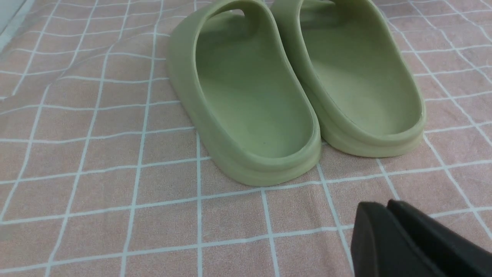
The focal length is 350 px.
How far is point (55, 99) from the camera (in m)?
0.34
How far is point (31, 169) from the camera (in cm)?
28.3
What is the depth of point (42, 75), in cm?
38.1
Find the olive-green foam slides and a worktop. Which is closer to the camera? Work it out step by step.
Olive-green foam slides: at (296, 84), depth ≈ 29.5 cm
Worktop: at (95, 192), depth ≈ 26.5 cm
Depths: 26.5 < 29.5
Closer: worktop
